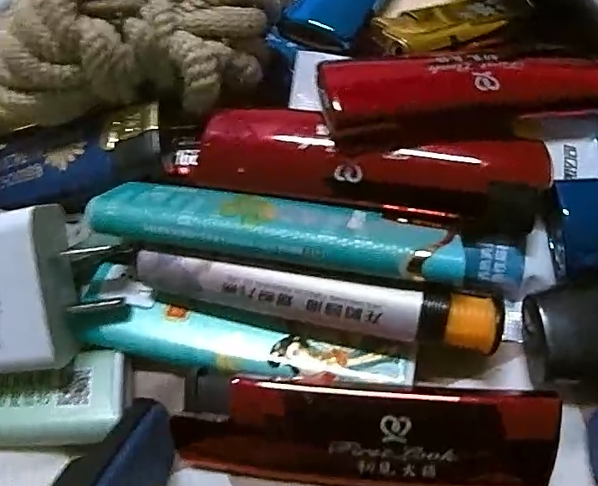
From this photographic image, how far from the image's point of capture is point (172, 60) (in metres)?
0.113

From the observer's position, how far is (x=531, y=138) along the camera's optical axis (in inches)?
4.29

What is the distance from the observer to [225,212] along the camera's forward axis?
10.3cm

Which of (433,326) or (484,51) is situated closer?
(433,326)

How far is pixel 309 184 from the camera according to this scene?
11.1 centimetres

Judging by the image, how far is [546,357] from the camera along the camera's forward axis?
0.092m

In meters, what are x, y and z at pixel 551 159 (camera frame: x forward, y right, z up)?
(0.101, 0.054, 0.019)

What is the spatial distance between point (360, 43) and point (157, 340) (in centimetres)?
8.7

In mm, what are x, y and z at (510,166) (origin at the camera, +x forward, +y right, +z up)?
(102, 44, 17)

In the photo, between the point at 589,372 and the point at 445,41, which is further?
the point at 445,41

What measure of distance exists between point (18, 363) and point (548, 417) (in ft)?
0.358

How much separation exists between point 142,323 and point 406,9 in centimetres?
10.7

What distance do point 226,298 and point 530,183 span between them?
0.223 feet

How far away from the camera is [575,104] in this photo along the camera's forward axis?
10.6 centimetres

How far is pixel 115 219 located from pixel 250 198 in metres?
0.030

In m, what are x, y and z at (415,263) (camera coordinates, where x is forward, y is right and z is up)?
(0.094, 0.021, -0.004)

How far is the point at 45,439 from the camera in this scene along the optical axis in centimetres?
10.1

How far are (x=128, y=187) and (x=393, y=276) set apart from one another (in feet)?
0.203

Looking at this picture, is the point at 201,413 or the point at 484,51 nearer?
the point at 201,413

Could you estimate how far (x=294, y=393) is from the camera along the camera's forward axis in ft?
0.313

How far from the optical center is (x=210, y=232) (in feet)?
0.332
